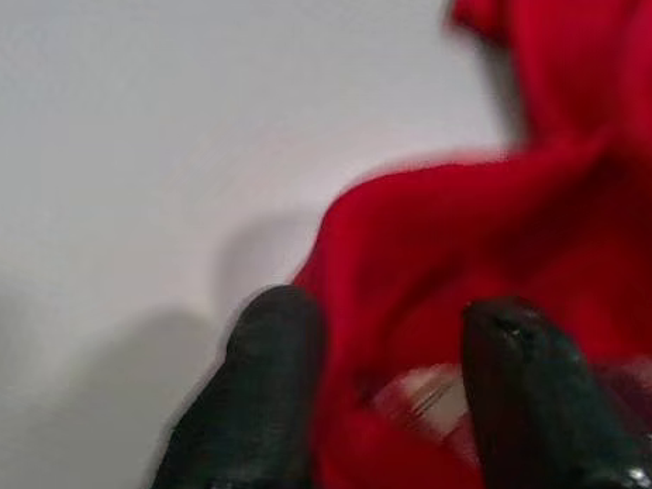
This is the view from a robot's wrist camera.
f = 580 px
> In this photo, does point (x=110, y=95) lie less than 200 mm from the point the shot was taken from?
yep
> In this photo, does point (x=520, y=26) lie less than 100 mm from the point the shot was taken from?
nope
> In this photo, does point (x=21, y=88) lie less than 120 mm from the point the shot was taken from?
nope
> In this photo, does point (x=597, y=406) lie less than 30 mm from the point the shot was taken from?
nope
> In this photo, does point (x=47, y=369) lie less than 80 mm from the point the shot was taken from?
nope
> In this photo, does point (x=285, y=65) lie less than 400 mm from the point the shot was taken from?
yep
